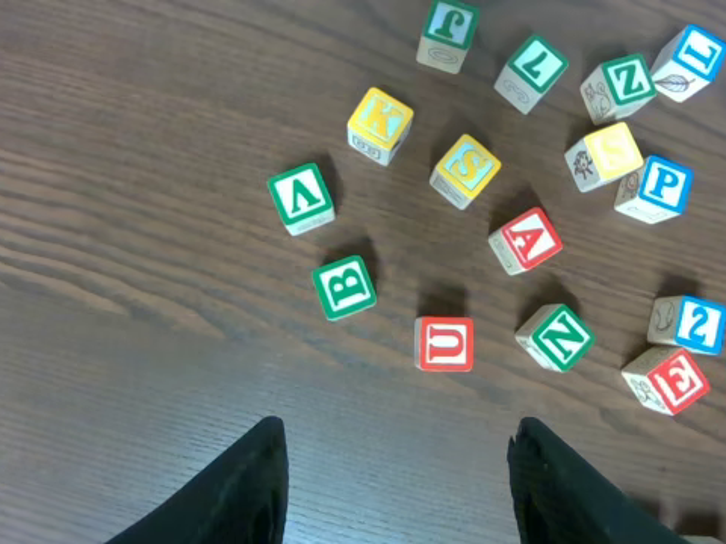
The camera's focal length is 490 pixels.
camera to point (666, 209) distance pls
In cm, please. Reply in plain English.
Roughly 28.8cm from the viewpoint.
What's the depth of point (533, 182) in this frame? In cm, please. Reply in plain English.
Its depth is about 32.0cm.
Range to point (428, 325)? In cm, please. Reply in plain English.
Depth: 27.8cm.
Tell me the distance from the viewpoint to point (232, 139). In cm, please. Reply in plain English.
I'd say 32.0cm.
Looking at this photo, what's the depth of point (46, 238)? In cm, please. Reply in plain English.
Somewhere near 31.2cm.
Where along the depth axis is point (459, 372), counting from the camera? In cm, please. Reply in plain English.
It's roughly 30.5cm from the lens.
